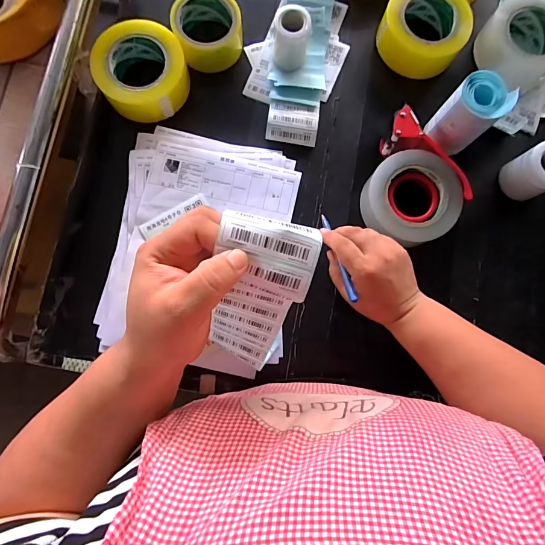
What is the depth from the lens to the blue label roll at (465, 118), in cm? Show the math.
Edges: (503, 79), (439, 147)
Real size across the view ≈ 12.4 cm
Size in the image = √((503 − 439)² + (147 − 79)²) = 93 px
Focal length ≈ 350 px
Depth = focal length × real size / size in the image = 350 × 12.4 / 93 = 46.7 cm
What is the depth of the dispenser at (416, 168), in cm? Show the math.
Edges: (420, 125), (365, 225)
Real size across the view ≈ 15.8 cm
Size in the image = √((420 − 365)² + (225 − 125)²) = 114 px
Depth = focal length × real size / size in the image = 350 × 15.8 / 114 = 48.5 cm
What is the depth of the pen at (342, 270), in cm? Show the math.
Edges: (321, 214), (355, 302)
Real size across the view ≈ 11.5 cm
Size in the image = √((355 − 321)² + (302 − 214)²) = 94 px
Depth = focal length × real size / size in the image = 350 × 11.5 / 94 = 42.8 cm
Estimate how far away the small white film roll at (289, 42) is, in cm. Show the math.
Edges: (292, 4), (290, 72)
Real size across the view ≈ 9.6 cm
Size in the image = √((292 − 290)² + (72 − 4)²) = 68 px
Depth = focal length × real size / size in the image = 350 × 9.6 / 68 = 49.4 cm
